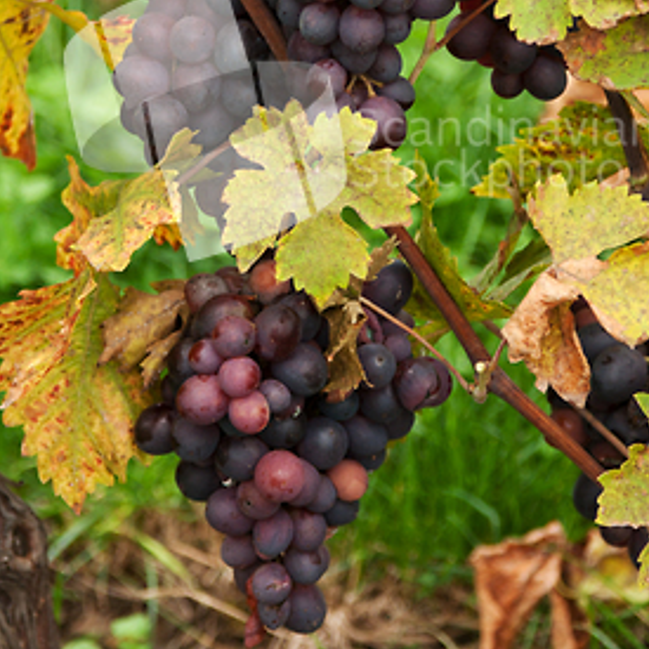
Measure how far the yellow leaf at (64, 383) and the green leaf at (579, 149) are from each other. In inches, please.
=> approx. 10.3 inches
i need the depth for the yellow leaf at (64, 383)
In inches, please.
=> approx. 27.3 inches
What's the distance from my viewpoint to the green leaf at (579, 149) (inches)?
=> approx. 31.3 inches
